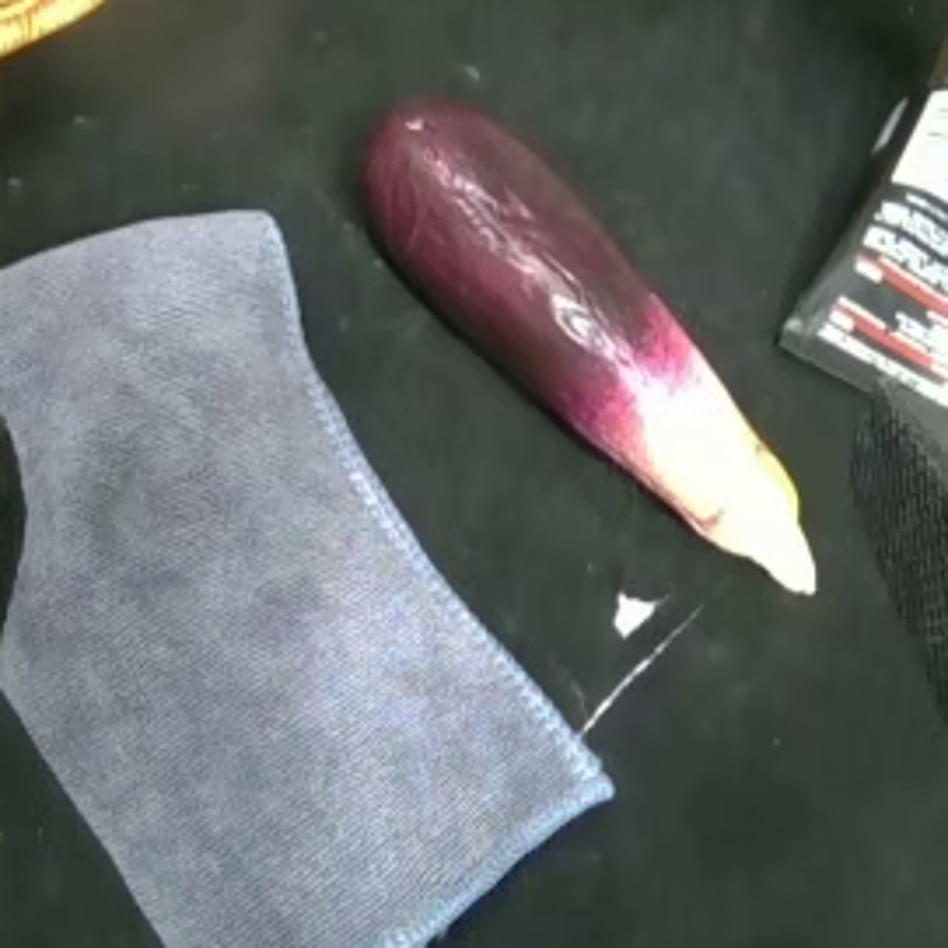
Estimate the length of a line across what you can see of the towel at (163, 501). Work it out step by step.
Real size ≈ 16.8 cm
Edge pixels: (8, 266), (446, 929)
Size in the image = √((446 - 8)² + (929 - 266)²) = 795 px
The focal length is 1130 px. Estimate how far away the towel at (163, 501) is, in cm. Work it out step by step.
Depth = focal length × real size / size in the image = 1130 × 16.8 / 795 = 23.9 cm
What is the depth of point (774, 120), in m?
0.379
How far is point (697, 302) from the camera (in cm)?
34.3
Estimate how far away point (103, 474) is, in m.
0.235
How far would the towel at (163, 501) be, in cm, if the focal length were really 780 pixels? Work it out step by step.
Depth = focal length × real size / size in the image = 780 × 16.8 / 795 = 16.5 cm
